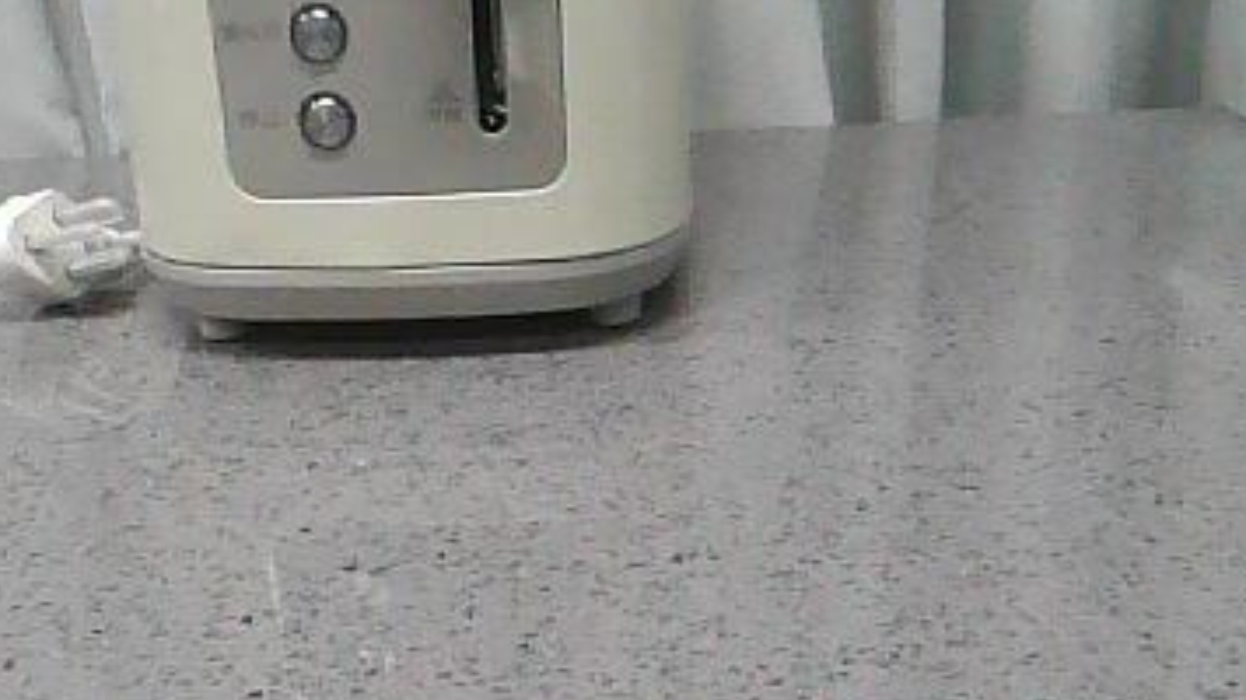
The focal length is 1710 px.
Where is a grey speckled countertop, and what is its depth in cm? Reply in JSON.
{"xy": [1097, 617], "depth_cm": 30.9}
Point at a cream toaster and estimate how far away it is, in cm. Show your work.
Position in the image: (400, 36)
Endpoints: (113, 37), (687, 29)
Size in pixels = √((687 − 113)² + (37 − 29)²) = 574 px
Physical size ≈ 14.2 cm
Distance = focal length × physical size ÷ size in pixels = 1710 × 14.2 ÷ 574 = 42.3 cm
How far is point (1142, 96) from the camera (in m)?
0.701
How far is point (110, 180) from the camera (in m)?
0.647
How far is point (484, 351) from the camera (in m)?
0.453
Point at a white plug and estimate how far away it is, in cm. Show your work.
Position in the image: (54, 246)
Endpoints: (52, 190), (52, 306)
Size in pixels = 306 − 190 = 116 px
Physical size ≈ 3.3 cm
Distance = focal length × physical size ÷ size in pixels = 1710 × 3.3 ÷ 116 = 48.6 cm
